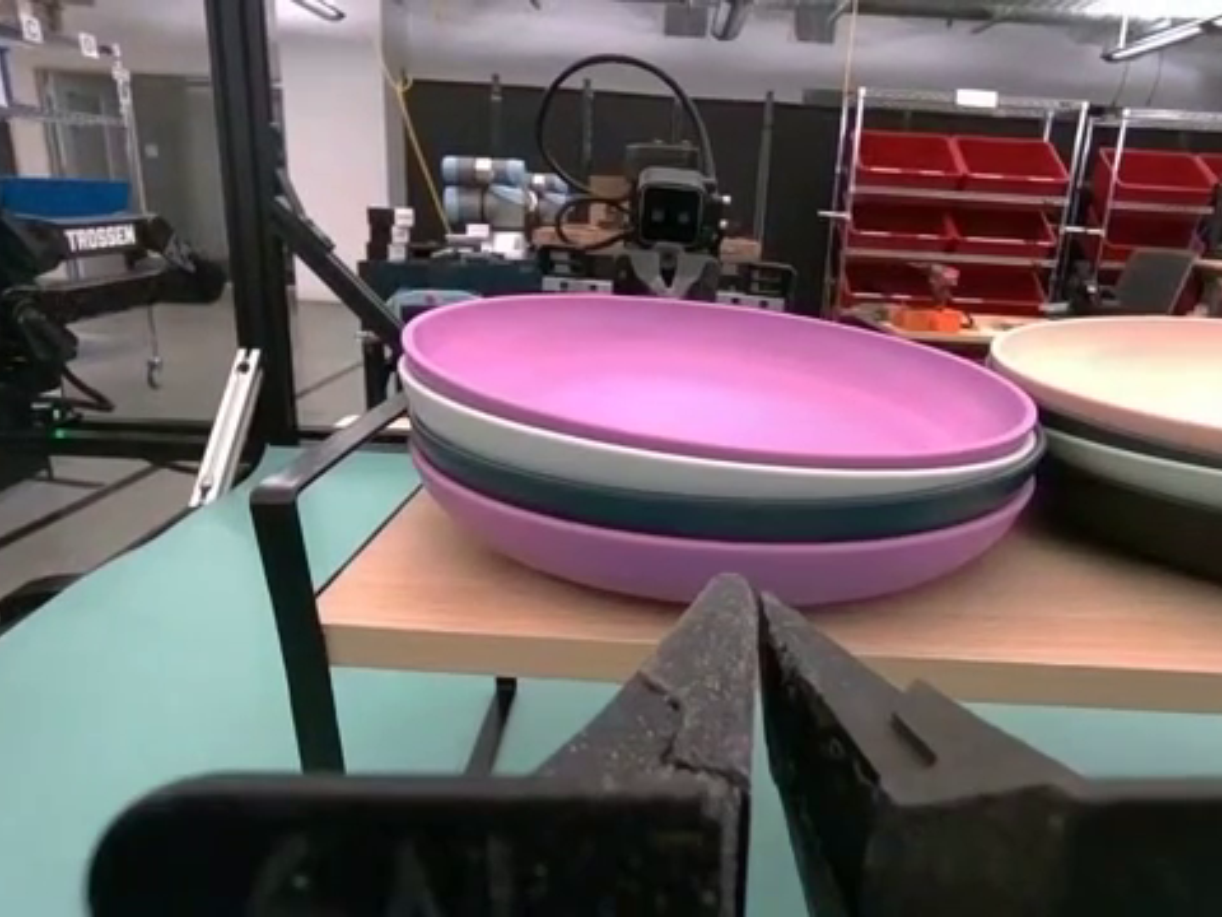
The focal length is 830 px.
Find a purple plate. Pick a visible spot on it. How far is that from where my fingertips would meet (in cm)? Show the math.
Where the fingertips would meet: at (739, 602), depth ≈ 10.9 cm
Purple plate: at (675, 378), depth ≈ 31.6 cm
Forward = object depth - fingertip depth = 31.6 - 10.9 = 20.7 cm
Right of the fingertips ≈ -0.4 cm
Down from the fingertips ≈ -5.1 cm
Total distance = √(forward² + right² + down²) = √(20.7² + (-0.4)² + (-5.1)²) = 21.3 cm
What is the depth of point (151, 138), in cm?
350.0
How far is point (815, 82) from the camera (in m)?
3.743
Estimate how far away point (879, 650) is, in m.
0.190
